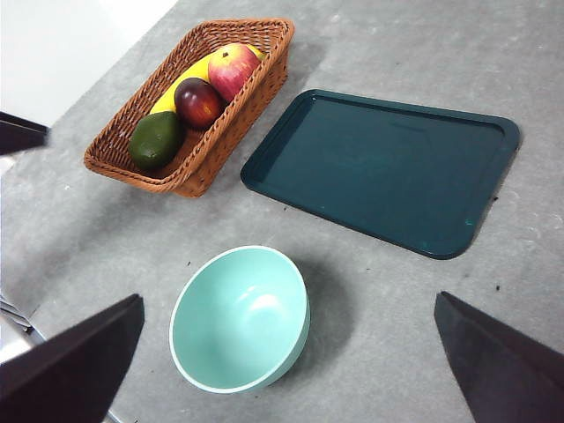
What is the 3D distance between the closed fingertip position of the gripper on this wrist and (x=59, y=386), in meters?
0.063

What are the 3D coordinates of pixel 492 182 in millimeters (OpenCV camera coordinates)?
(180, -24, 354)

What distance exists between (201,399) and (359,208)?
227 millimetres

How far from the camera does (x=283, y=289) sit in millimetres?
361

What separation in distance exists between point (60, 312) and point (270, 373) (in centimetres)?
31.5

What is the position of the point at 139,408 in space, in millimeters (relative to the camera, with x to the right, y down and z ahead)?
(-136, 181, 365)

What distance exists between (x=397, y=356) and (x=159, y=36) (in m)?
0.747

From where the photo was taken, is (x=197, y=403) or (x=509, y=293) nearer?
(x=509, y=293)

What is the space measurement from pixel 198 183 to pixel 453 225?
10.92 inches

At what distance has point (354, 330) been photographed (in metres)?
0.333

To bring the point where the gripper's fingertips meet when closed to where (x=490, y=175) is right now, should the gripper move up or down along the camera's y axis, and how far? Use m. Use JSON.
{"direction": "up", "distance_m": 0.061}

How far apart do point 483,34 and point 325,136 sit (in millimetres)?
221

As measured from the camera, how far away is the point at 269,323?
35.8 cm

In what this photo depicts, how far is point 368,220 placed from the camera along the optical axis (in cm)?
38.1

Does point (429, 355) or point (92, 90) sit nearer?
point (429, 355)

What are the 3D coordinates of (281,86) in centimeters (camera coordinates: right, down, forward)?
(-1.0, -17.1, 54.8)

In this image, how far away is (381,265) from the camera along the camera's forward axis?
14.02 inches

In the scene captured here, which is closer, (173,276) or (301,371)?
(301,371)

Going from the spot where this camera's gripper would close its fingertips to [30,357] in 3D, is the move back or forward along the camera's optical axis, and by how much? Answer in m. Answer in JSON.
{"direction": "back", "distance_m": 0.038}

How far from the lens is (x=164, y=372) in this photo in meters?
0.377

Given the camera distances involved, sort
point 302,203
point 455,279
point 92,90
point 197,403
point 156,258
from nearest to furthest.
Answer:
1. point 455,279
2. point 197,403
3. point 302,203
4. point 156,258
5. point 92,90

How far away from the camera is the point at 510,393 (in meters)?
0.087

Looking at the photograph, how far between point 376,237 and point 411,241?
0.033 metres

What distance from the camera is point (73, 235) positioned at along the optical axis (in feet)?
1.769

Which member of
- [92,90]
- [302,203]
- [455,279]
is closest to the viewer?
[455,279]

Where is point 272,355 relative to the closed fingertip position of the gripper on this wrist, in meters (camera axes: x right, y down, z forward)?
(-0.015, 0.094, 0.216)

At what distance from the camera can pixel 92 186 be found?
1.933 feet
